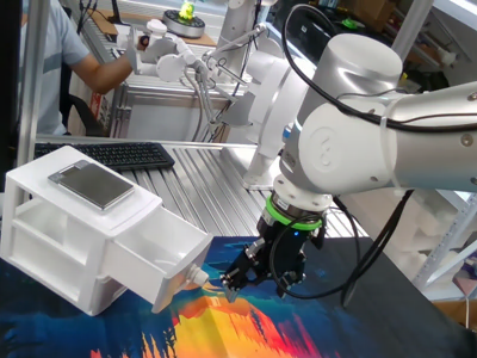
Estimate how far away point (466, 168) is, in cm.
45.2
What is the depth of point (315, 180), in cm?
57.6
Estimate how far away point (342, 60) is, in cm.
64.7
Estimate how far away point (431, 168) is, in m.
0.48
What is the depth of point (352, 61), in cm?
63.6
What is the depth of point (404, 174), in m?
0.50
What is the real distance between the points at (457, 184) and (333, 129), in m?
0.13
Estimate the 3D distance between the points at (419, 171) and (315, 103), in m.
0.24
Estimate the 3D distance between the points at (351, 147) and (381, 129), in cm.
3.5
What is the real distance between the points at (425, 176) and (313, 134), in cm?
12.6
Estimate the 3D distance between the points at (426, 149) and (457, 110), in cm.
4.1
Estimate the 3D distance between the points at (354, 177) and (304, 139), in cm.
7.2
